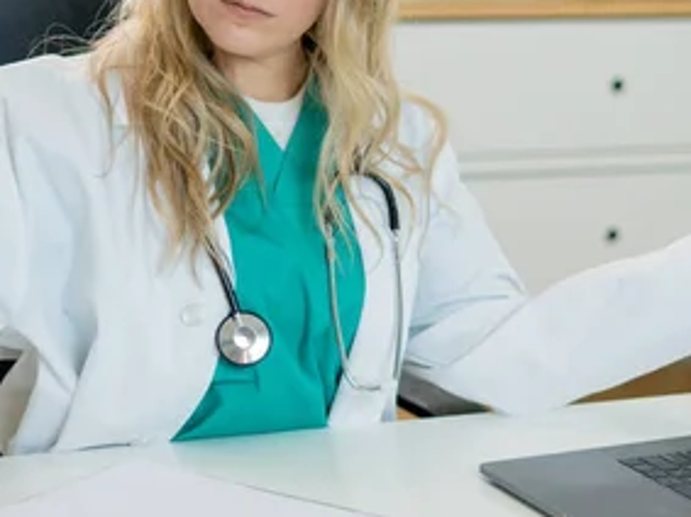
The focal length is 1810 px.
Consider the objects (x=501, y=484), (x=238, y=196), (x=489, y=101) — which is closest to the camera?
(x=501, y=484)

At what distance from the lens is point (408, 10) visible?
106 inches

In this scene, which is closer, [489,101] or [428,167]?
[428,167]

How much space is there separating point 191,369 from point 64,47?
43cm

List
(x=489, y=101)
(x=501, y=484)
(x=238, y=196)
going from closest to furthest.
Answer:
(x=501, y=484)
(x=238, y=196)
(x=489, y=101)

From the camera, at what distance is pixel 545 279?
285 cm

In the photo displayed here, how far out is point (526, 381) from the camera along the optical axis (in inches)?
60.9

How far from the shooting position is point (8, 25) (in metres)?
1.73

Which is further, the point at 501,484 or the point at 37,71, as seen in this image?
the point at 37,71

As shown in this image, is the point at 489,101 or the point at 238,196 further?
the point at 489,101

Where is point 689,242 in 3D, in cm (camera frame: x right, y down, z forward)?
(30, -1, 155)

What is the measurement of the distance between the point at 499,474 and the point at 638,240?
1.64 metres

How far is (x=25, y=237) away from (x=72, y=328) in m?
0.09

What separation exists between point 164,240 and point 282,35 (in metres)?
0.20

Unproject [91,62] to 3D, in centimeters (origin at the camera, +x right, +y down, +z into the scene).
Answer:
(-22, -17, 157)

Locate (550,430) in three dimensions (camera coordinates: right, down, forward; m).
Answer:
(0.17, 0.14, 1.47)

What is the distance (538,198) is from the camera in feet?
9.25

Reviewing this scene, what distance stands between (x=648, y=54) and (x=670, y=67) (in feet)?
0.14

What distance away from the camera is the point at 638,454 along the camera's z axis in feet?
4.47

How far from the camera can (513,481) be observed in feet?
4.26

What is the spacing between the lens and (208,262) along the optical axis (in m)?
1.50

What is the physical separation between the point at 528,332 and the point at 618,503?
1.14ft

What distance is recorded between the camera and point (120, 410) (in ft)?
4.83
